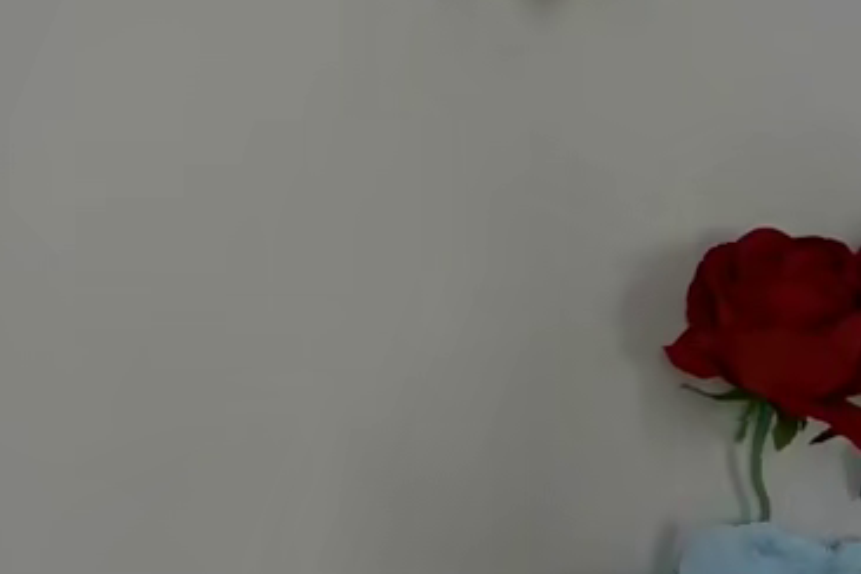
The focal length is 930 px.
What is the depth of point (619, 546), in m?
0.387
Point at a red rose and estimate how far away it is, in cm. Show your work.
Position in the image: (789, 325)
Endpoints: (767, 398), (834, 242)
Apparent span = √((834 - 767)² + (398 - 242)²) = 170 px
Physical span ≈ 6.9 cm
Distance from the camera = focal length × physical span / apparent span = 930 × 6.9 / 170 = 37.7 cm
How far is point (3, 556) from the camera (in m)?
0.310
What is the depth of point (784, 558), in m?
0.376
